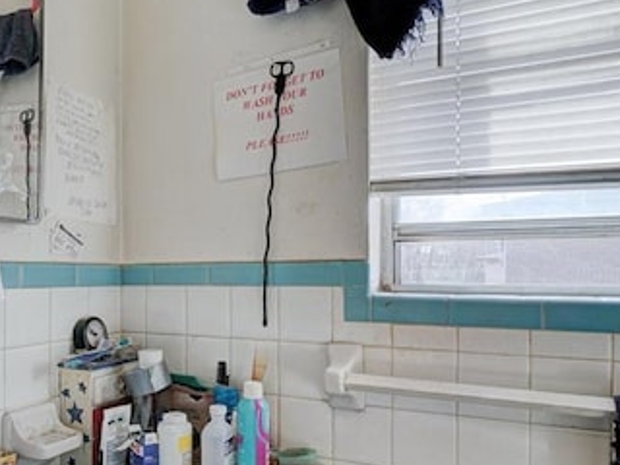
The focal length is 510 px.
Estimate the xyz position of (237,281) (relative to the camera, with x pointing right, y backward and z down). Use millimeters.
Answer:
(-187, -1244, 126)

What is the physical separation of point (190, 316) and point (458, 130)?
2.45 ft

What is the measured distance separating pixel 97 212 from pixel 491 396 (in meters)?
1.01

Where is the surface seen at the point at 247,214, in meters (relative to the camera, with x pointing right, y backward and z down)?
(-0.16, -1.26, -0.04)

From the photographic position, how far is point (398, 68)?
3.95ft

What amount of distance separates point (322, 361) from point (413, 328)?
21cm

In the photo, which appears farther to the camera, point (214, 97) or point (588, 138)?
point (214, 97)

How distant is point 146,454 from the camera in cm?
100

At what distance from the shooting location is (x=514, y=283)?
1166mm

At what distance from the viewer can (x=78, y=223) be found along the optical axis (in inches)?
48.1

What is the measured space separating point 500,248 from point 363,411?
46 centimetres

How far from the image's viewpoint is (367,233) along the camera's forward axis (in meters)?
1.16

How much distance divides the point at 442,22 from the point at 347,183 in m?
0.37

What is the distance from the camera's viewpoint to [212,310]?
126 centimetres

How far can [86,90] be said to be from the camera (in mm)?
1284

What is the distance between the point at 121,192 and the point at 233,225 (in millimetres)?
364

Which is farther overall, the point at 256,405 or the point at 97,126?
the point at 97,126

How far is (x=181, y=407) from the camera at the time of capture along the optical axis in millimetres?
1130

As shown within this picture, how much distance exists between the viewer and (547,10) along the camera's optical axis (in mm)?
1127

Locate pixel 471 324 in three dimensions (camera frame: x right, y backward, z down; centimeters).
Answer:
(31, -108, 19)
